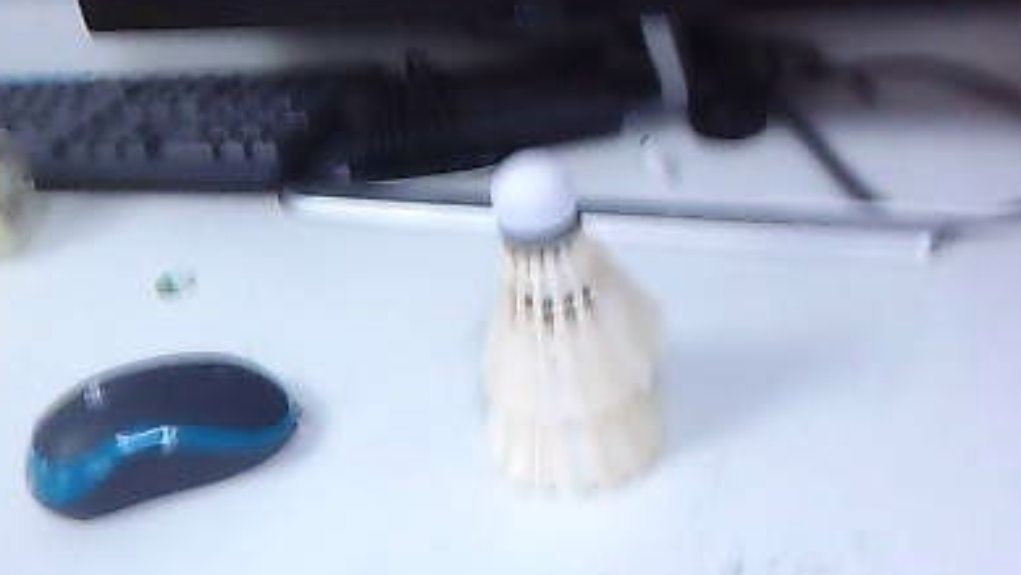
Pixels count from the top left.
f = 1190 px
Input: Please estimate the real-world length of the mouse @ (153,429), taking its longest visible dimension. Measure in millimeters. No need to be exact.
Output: 95
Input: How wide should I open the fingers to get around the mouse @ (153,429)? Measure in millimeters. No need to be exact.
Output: 49
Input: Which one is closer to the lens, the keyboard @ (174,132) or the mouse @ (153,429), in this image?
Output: mouse
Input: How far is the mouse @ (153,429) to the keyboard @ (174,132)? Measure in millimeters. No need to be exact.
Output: 281
